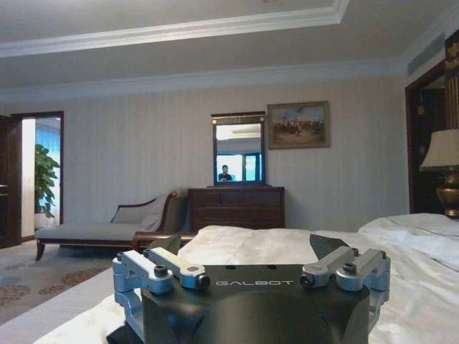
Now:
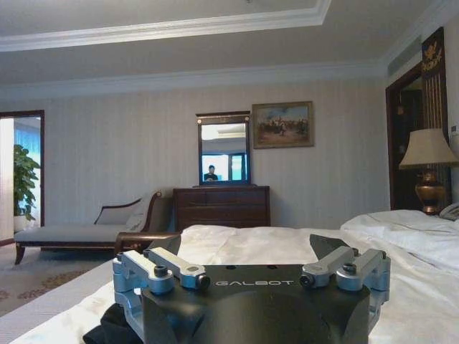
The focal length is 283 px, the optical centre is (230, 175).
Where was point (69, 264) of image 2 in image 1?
[86, 262]
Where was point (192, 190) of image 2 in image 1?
[207, 191]
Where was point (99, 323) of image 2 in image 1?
[122, 324]
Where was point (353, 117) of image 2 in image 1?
[370, 117]
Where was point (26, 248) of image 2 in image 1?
[46, 245]
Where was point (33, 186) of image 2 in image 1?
[52, 185]
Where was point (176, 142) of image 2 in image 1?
[191, 143]
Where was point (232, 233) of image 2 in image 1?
[248, 234]
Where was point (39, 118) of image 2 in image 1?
[58, 119]
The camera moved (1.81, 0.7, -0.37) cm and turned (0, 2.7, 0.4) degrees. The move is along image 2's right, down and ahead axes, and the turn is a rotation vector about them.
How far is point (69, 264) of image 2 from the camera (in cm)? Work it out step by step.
In image 1: (86, 262)
Lens distortion: small
Corrected for the turn = (86, 262) rotated by (0, -2.7, -0.4) degrees = (69, 265)
Disparity in y = 265 - 264 = 1 px, too small to triangulate
Depth ~ 325.0 cm
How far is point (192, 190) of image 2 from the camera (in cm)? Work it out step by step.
In image 1: (207, 191)
Lens distortion: small
Corrected for the turn = (207, 191) rotated by (0, -2.7, -0.4) degrees = (194, 191)
Disparity in x = 194 - 192 = 2 px, too small to triangulate
Depth ~ 335.7 cm
